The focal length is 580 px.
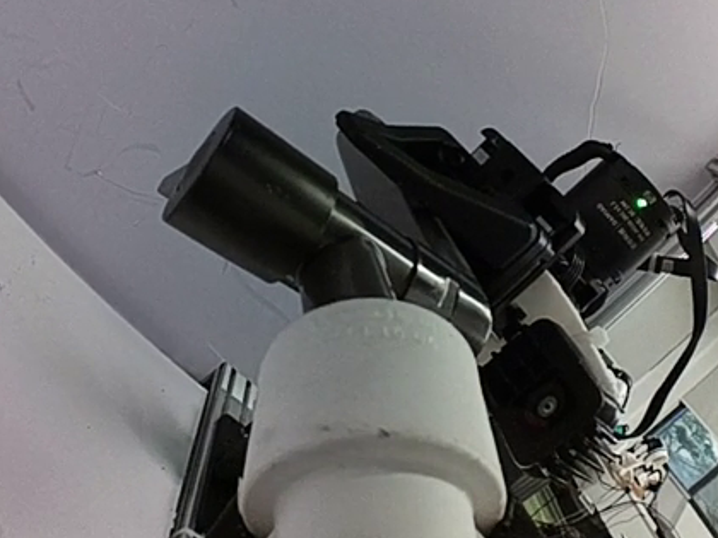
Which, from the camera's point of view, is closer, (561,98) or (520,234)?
(520,234)

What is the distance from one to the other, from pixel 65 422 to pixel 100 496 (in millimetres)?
82

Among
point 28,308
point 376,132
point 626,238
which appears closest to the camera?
point 376,132

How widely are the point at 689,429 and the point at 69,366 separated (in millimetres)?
5513

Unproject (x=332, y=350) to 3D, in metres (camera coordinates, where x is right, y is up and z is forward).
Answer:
(-0.004, -0.012, 0.082)

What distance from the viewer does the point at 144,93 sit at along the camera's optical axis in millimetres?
645

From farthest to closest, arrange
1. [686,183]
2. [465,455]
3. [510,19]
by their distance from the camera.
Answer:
[686,183], [510,19], [465,455]

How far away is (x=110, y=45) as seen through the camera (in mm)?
619

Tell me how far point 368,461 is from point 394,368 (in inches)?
0.55

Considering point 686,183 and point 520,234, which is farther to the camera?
point 686,183

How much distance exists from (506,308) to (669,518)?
2734mm

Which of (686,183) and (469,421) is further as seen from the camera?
(686,183)

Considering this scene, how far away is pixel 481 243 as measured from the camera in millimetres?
197

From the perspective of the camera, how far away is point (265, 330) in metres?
0.77

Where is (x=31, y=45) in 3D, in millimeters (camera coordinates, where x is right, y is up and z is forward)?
(-410, 265, 605)

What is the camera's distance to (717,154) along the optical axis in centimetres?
71.6

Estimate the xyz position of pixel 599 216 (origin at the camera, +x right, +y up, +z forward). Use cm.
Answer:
(11.8, 2.4, 27.0)

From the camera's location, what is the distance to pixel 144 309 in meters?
0.74

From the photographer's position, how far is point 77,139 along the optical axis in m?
0.66

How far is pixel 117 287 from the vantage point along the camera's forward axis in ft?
2.38

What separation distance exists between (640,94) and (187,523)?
29.16 inches

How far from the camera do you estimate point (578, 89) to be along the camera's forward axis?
2.198 feet

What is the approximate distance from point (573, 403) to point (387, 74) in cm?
55.6
